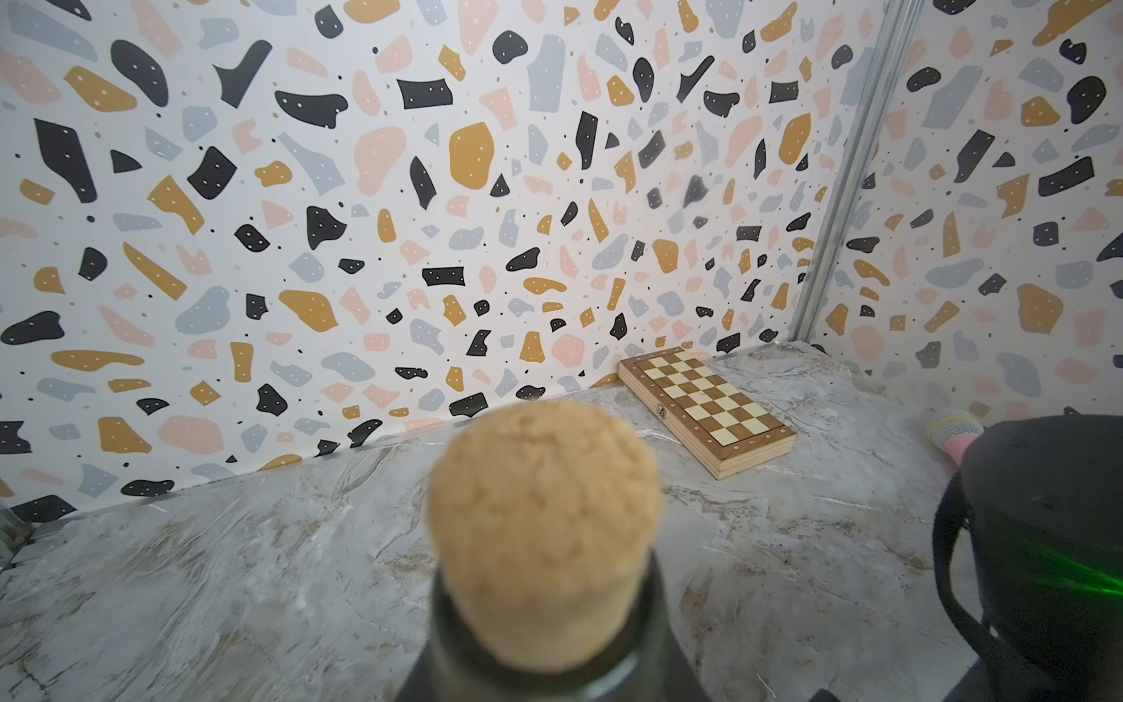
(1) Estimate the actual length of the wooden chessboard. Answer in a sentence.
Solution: Measured along its longest side, the wooden chessboard is about 23.3cm.
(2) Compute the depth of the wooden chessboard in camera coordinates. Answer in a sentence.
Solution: The photo places the wooden chessboard at a depth of 51.1cm.
